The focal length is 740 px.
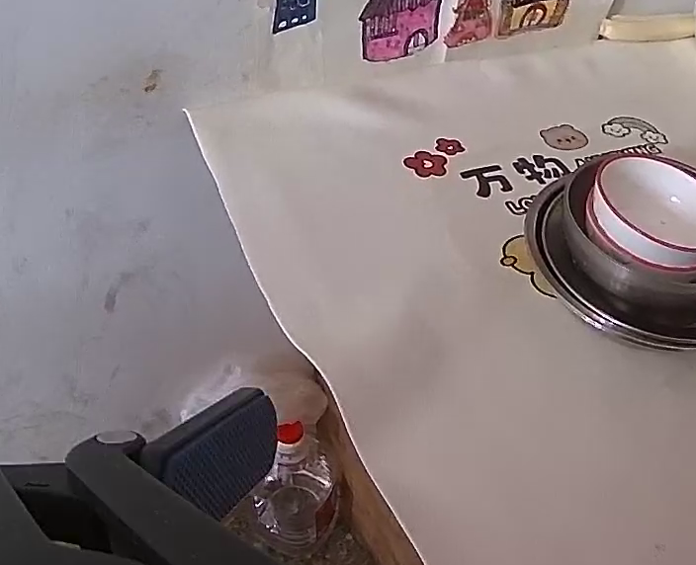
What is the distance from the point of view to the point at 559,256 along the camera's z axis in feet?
1.414

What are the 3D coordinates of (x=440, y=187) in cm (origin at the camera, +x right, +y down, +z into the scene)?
(6.6, -6.8, 52.4)

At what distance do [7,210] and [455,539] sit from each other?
437 millimetres

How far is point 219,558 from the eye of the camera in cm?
7.3

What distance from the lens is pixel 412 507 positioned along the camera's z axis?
0.349 m

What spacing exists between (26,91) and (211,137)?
0.150m

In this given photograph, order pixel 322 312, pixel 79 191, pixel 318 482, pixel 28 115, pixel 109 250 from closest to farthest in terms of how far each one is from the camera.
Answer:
pixel 322 312
pixel 28 115
pixel 79 191
pixel 109 250
pixel 318 482

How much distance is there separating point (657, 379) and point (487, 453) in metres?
0.118

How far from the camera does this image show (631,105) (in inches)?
24.69

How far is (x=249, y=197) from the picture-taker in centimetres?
50.5

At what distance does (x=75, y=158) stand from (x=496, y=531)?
42.5 cm

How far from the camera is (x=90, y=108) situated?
54.0 centimetres

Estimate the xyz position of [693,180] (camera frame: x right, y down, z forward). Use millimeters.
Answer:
(220, -64, 434)

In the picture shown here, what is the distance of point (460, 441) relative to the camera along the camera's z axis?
37.5cm

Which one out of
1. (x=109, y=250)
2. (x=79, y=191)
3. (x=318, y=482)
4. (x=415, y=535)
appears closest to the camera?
(x=415, y=535)

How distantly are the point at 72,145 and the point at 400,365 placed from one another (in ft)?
1.069

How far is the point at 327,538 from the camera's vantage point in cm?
95.8

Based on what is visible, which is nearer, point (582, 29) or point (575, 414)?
point (575, 414)

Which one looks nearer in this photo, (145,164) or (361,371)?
(361,371)

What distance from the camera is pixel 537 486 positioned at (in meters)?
0.356

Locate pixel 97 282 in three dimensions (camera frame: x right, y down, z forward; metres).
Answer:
(-0.233, 0.004, 0.656)

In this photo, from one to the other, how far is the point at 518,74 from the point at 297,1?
0.221 meters

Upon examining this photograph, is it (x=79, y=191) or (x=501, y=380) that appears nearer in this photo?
(x=501, y=380)
